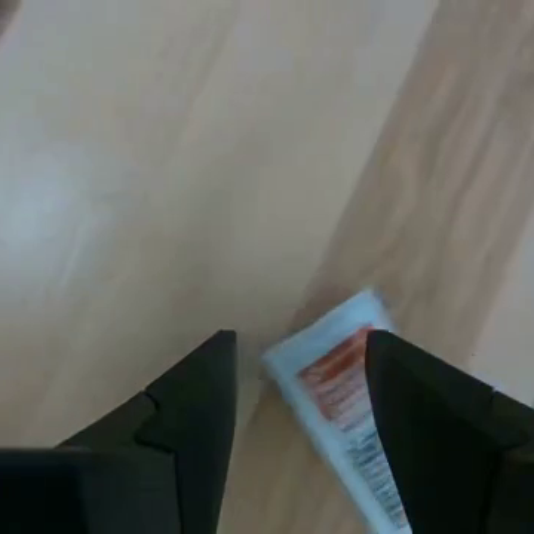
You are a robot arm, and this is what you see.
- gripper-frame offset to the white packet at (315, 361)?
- right by 0.3cm, down by 0.4cm, forward by 0.4cm
